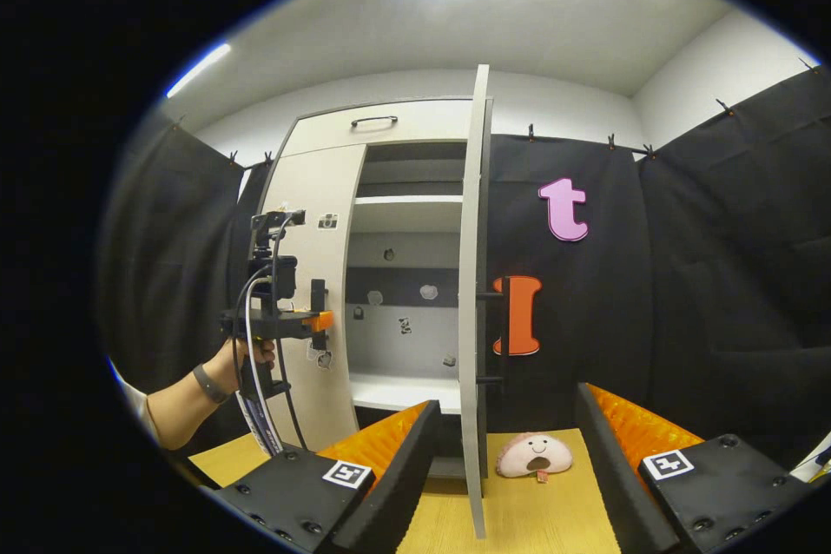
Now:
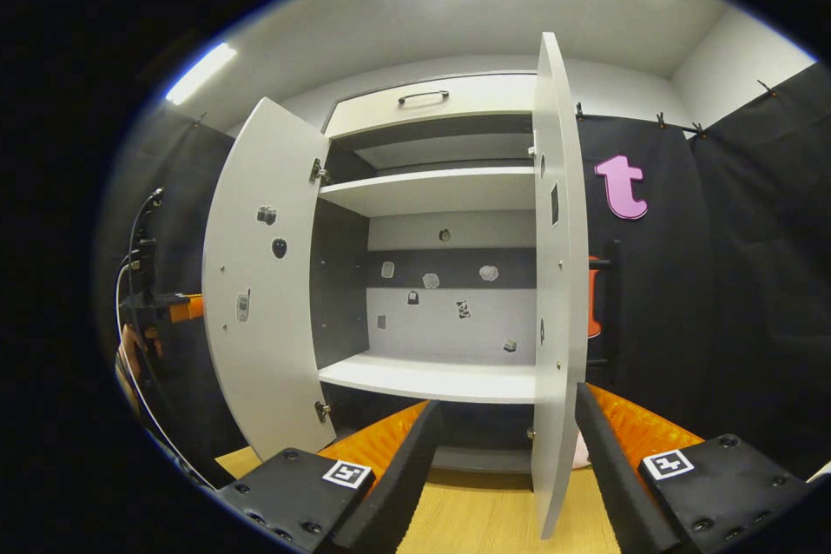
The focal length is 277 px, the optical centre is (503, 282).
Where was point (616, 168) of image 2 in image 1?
[559, 191]
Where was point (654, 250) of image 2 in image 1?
[592, 270]
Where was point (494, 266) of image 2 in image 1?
[434, 285]
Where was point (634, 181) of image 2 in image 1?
[576, 204]
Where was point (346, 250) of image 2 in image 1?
hidden
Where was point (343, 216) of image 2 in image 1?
hidden
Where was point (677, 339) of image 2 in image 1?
[616, 355]
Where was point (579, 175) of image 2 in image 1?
[475, 219]
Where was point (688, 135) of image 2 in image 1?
[637, 156]
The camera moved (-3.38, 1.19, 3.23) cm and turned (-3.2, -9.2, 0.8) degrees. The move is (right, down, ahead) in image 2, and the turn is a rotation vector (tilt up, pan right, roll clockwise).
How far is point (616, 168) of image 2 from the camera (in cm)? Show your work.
Match in image 1: (559, 191)
Lens distortion: too large to triangulate
Depth by eye ~ 63.1 cm
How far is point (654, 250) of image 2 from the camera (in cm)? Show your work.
Match in image 1: (592, 270)
Lens distortion: too large to triangulate
Depth by eye ~ 60.6 cm
